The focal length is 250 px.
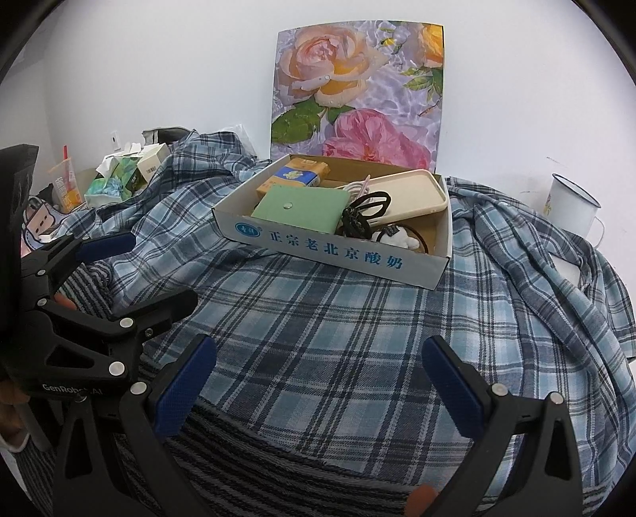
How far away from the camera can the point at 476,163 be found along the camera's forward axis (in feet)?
1.160

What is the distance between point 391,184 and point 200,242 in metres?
0.236

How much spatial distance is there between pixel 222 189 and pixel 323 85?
24.6cm

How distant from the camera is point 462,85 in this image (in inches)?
10.80

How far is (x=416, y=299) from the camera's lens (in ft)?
0.635

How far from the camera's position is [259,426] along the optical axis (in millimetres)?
123

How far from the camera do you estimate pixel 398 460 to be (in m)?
0.102

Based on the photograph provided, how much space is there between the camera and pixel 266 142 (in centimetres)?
49.0

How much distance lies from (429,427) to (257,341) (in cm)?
13.4

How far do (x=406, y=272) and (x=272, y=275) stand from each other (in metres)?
0.121

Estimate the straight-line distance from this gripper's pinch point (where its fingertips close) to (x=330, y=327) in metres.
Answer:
0.052

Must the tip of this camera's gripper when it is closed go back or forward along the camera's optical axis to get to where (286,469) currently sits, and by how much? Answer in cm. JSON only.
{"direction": "back", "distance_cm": 3.7}

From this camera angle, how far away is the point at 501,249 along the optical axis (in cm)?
21.4

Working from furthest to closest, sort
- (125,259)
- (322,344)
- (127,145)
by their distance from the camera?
(127,145) → (125,259) → (322,344)

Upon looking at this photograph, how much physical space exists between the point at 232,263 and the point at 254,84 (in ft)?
1.383

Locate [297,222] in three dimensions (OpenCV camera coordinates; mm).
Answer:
(-18, -40, 223)

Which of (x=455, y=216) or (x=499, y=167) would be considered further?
(x=499, y=167)

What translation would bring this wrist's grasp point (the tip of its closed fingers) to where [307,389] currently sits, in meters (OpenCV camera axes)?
(-0.007, 0.043, 0.013)

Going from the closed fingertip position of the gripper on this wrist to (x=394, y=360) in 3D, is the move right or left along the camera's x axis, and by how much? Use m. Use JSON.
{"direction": "right", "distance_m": 0.052}

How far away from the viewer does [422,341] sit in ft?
0.534

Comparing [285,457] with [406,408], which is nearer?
[285,457]

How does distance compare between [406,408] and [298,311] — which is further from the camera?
[298,311]

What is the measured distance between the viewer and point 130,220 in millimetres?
302

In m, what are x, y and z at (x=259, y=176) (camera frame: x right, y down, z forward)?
(-0.078, -0.119, 0.309)

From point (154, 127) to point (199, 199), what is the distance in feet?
1.734

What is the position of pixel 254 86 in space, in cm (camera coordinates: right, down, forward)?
(-13.4, -38.0, 40.7)

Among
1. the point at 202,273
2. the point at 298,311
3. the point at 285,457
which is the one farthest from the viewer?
the point at 202,273
